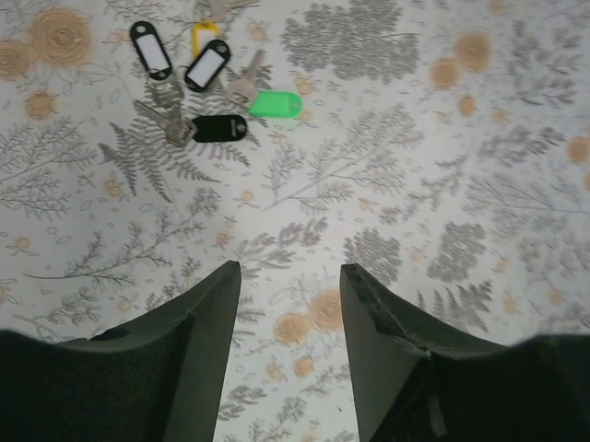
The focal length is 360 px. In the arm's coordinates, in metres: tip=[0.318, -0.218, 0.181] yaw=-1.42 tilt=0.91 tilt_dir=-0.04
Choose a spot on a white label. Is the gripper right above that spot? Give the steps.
White label: pixel (212, 60)
Going straight down, the gripper lands at: (245, 249)
Error right in the picture: about -0.029 m
Error up in the picture: about 0.156 m
Picture right, in the arm's axes = (cos(yaw), sin(yaw)) = (cos(-1.42), sin(-1.42)) = (0.150, -0.989)
Picture up, in the arm's axes = (-sin(yaw), cos(yaw)) = (0.989, 0.150)
Move = error right * picture right + error up * picture up = -0.029 * (0.150, -0.989) + 0.156 * (0.989, 0.150) = (0.150, 0.052) m
Target = tip + move = (0.318, -0.218) + (0.150, 0.052) = (0.468, -0.166) m
Distance to move = sqrt(0.150^2 + 0.052^2) = 0.159 m
Lined up (within 0.02 m)? 0.159 >= 0.02, so no
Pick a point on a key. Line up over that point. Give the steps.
Key: pixel (242, 91)
Going straight down, the gripper lands at: (245, 249)
Error right in the picture: about -0.003 m
Error up in the picture: about 0.134 m
Picture right, in the arm's axes = (cos(yaw), sin(yaw)) = (cos(-1.42), sin(-1.42)) = (0.150, -0.989)
Picture up, in the arm's axes = (-sin(yaw), cos(yaw)) = (0.989, 0.150)
Move = error right * picture right + error up * picture up = -0.003 * (0.150, -0.989) + 0.134 * (0.989, 0.150) = (0.132, 0.023) m
Target = tip + move = (0.318, -0.218) + (0.132, 0.023) = (0.450, -0.195) m
Distance to move = sqrt(0.132^2 + 0.023^2) = 0.134 m
Already lined up (within 0.02 m)? 0.134 >= 0.02, so no
